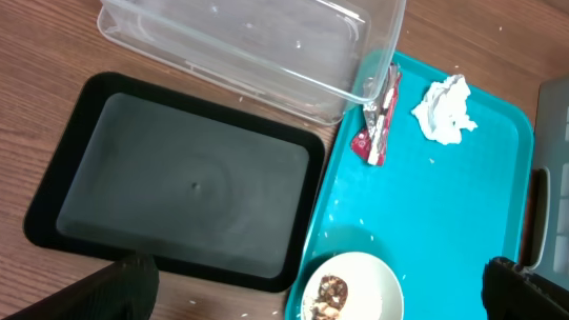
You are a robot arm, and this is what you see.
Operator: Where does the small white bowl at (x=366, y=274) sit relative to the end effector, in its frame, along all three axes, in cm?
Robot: 5.4 cm right, 24.3 cm down, 23.2 cm forward
